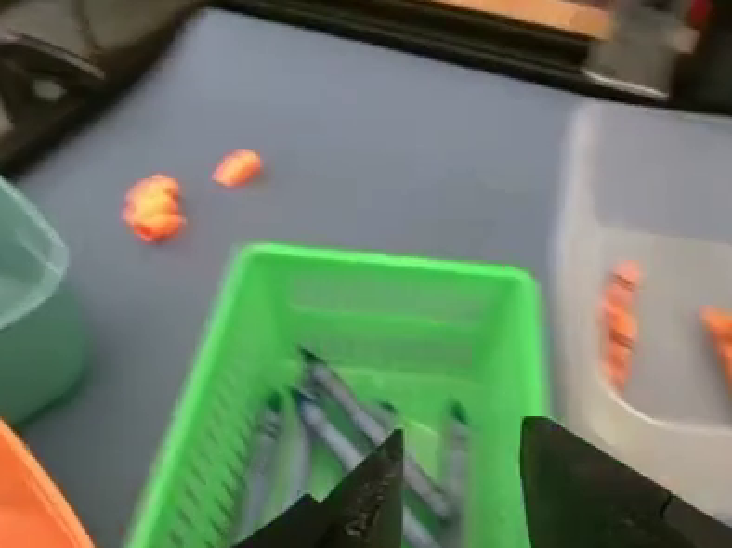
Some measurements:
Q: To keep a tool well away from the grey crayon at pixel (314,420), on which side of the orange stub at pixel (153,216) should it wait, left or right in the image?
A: left
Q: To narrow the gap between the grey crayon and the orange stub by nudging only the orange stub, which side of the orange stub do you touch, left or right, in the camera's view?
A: left
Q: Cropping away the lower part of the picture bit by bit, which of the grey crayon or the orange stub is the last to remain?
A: the orange stub
